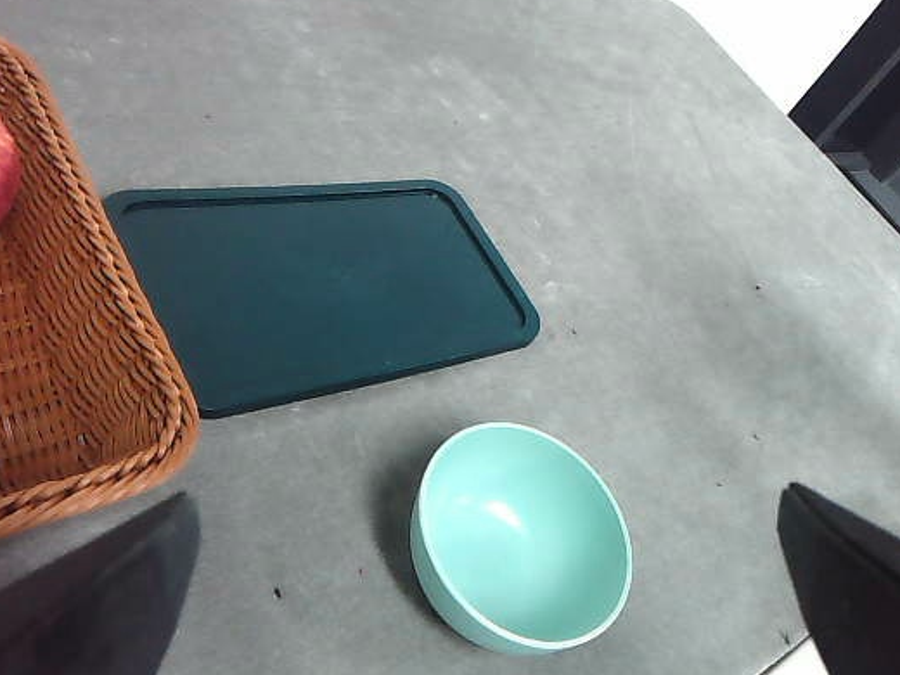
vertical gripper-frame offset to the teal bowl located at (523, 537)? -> down 20.0 centimeters
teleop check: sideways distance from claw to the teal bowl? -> right 1.6 centimeters
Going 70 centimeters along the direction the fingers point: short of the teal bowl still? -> no
